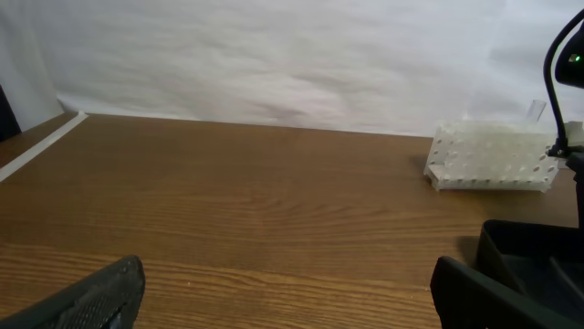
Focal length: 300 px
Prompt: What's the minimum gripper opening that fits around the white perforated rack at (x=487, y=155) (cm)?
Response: 9.9 cm.

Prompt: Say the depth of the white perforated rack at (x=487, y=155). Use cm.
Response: 42.3 cm.

